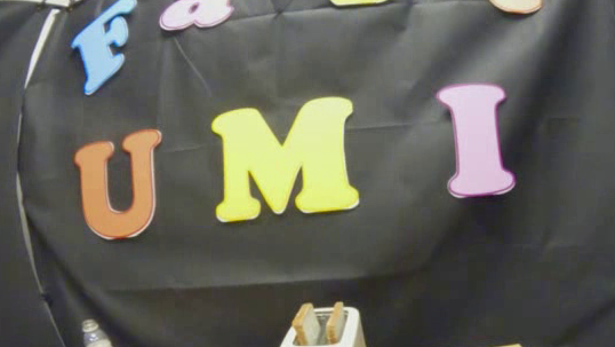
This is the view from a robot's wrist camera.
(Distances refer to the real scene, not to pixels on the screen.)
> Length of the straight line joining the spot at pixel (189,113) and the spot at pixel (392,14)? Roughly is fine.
618 millimeters
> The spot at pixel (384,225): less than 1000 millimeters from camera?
yes
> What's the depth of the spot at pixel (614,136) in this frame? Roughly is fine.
739 millimeters
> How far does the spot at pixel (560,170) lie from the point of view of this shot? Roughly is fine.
793 millimeters
